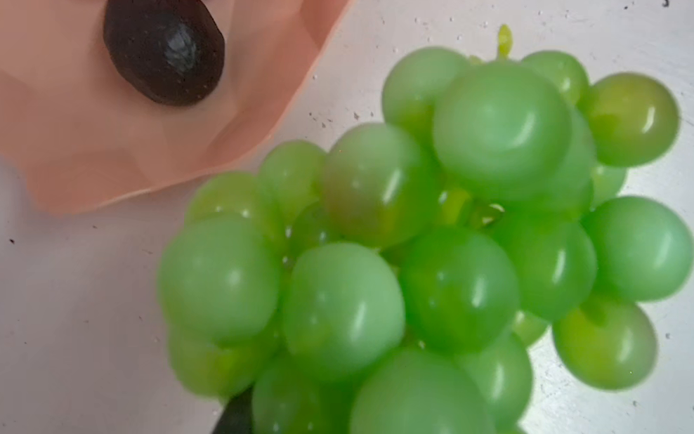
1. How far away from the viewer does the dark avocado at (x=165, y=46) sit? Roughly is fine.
approximately 23 centimeters
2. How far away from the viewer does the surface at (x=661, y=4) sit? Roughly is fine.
approximately 28 centimeters
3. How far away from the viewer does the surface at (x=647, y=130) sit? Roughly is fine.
approximately 9 centimeters
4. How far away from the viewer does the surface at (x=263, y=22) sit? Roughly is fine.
approximately 27 centimeters
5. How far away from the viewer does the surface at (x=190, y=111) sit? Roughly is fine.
approximately 26 centimeters
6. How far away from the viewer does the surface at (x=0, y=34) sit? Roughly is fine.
approximately 26 centimeters
